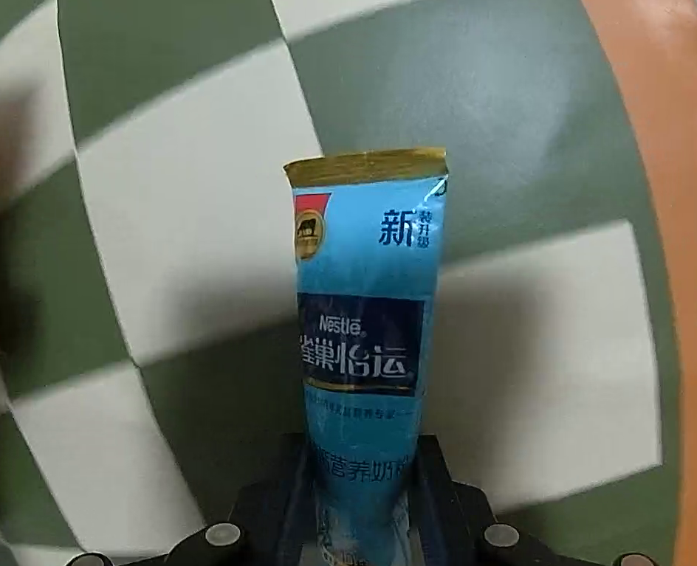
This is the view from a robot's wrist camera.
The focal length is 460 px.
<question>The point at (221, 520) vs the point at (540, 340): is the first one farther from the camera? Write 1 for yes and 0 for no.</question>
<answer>1</answer>
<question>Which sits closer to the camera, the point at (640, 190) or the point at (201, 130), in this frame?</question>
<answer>the point at (640, 190)</answer>
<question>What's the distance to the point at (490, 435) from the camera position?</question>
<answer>12.3 cm</answer>
